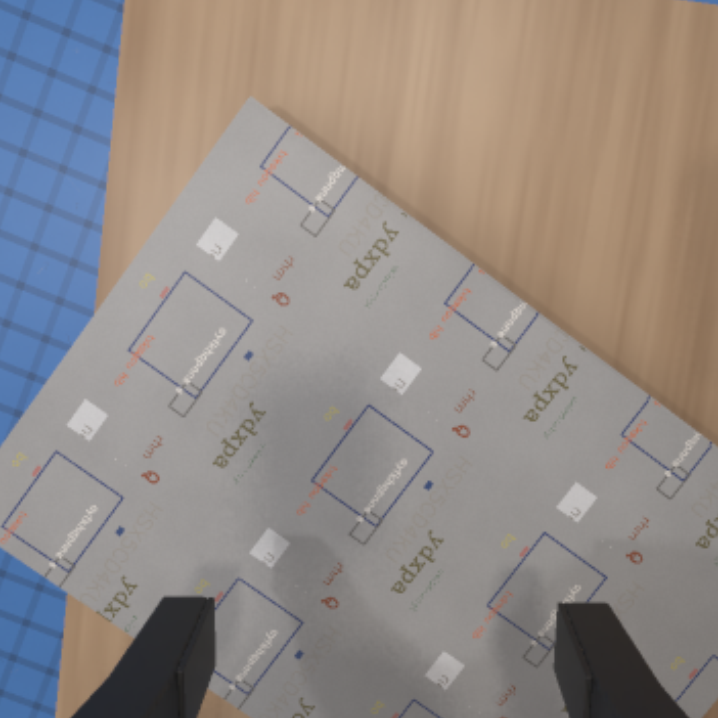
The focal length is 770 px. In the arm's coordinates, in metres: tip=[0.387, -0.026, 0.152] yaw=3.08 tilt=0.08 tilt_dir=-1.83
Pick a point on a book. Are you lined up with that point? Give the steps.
Book: at (381, 487)
Going straight down, the gripper lands at: (383, 532)
Error right in the image ~ -0.001 m
Error up in the image ~ 0.012 m
Image right, in the arm's axes = (cos(yaw), sin(yaw)) = (cos(3.08), sin(3.08)) = (-0.998, 0.062)
Image up, in the arm's axes = (-sin(yaw), cos(yaw)) = (-0.062, -0.998)
Move = error right * image right + error up * image up = -0.001 * (-0.998, 0.062) + 0.012 * (-0.062, -0.998) = (0.000, -0.012) m
Goal = tip + move = (0.387, -0.026) + (0.000, -0.012) = (0.387, -0.038) m
Length of the move = sqrt(0.000**2 + (-0.012)**2) = 0.012 m
Lined up (within 0.02 m)? 0.012 < 0.02, so yes
